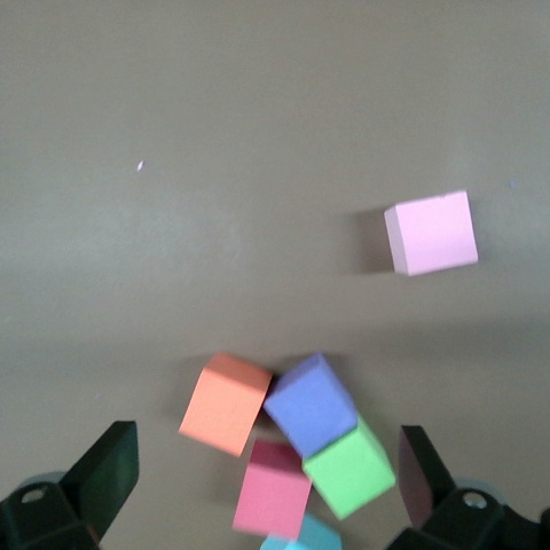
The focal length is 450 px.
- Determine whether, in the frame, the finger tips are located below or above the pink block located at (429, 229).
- In the frame, the finger tips are below the pink block located at (429, 229).
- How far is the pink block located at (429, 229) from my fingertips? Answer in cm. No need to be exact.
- The fingertips are 26 centimeters from the pink block located at (429, 229).
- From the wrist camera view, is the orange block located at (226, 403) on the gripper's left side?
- Yep
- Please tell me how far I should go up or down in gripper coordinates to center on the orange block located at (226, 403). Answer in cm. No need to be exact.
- The TCP, moving up or down in the end effector's frame to center on the orange block located at (226, 403), needs to go 6 centimeters down.
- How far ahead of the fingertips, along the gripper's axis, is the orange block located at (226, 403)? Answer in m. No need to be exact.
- 0.22 meters in the pointing direction.
